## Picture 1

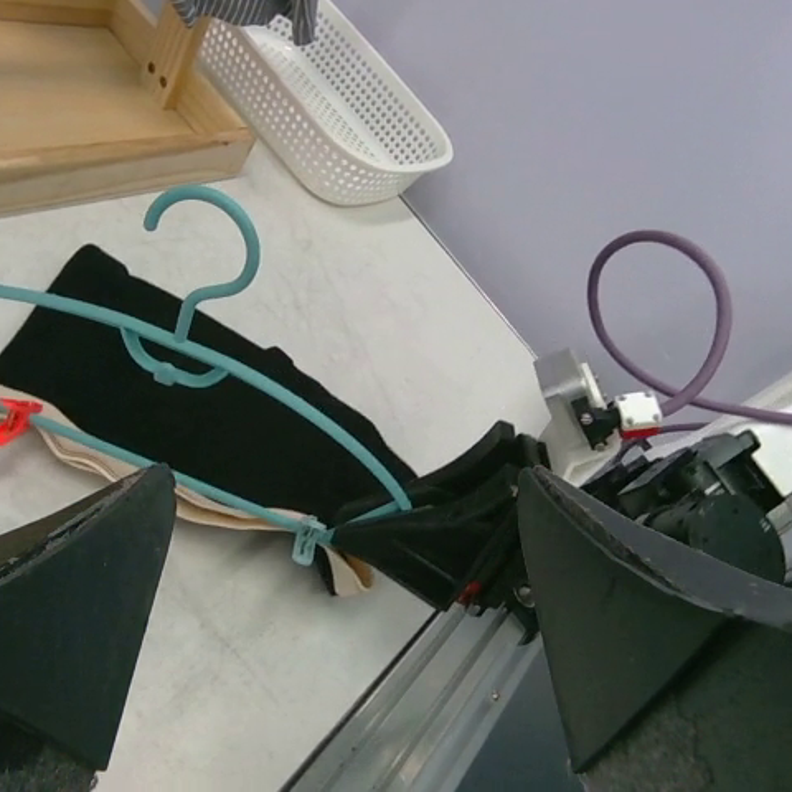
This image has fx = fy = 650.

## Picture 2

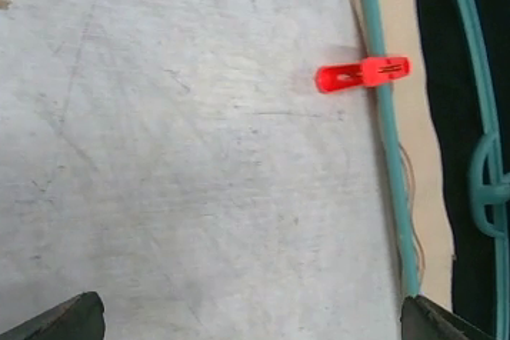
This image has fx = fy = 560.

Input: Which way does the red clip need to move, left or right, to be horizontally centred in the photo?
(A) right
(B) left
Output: B
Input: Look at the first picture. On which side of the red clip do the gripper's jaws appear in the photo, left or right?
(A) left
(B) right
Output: B
